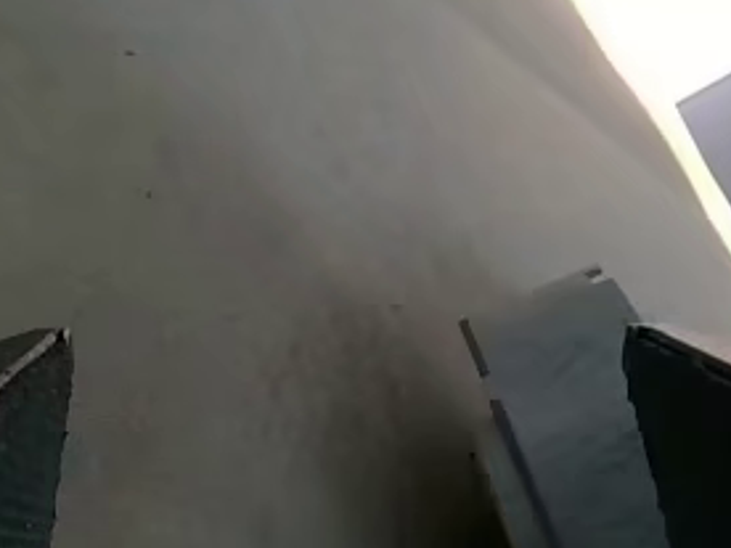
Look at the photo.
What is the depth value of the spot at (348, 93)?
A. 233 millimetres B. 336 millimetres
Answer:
A.
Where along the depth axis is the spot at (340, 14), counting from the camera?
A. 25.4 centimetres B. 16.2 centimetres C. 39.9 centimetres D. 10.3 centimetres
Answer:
A.
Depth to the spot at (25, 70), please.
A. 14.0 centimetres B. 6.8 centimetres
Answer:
A.
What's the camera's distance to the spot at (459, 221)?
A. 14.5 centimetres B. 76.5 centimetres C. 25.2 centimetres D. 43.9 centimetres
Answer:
C.
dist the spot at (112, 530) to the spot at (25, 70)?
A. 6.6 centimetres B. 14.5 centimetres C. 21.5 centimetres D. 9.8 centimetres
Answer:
A.
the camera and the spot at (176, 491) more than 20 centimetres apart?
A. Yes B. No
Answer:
B.
